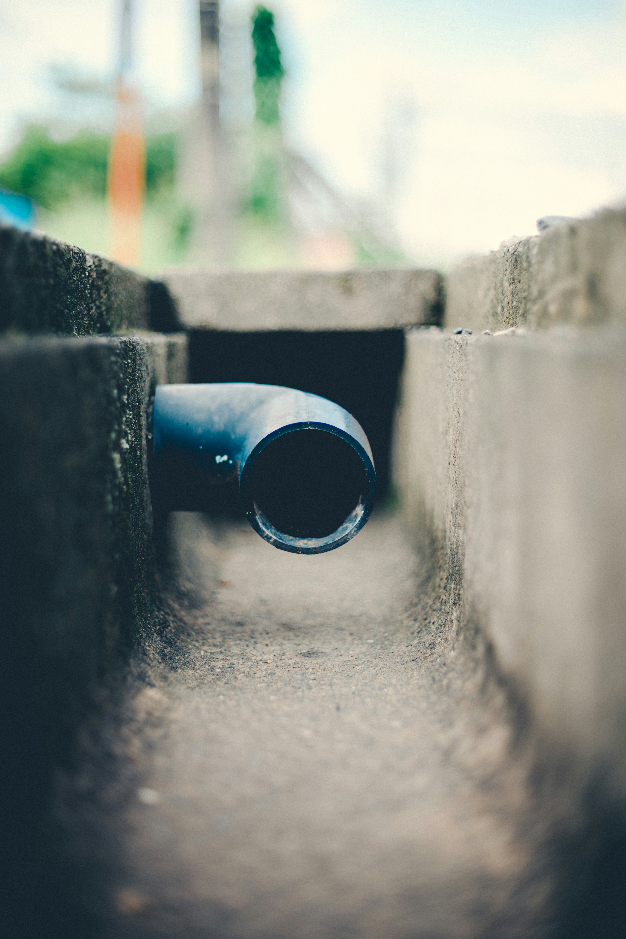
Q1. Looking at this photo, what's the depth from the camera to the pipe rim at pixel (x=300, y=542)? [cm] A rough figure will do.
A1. 43 centimeters.

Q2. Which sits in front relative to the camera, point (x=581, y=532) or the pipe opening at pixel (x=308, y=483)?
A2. Point (x=581, y=532).

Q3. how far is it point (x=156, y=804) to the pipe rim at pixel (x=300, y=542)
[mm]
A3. 142 millimeters.

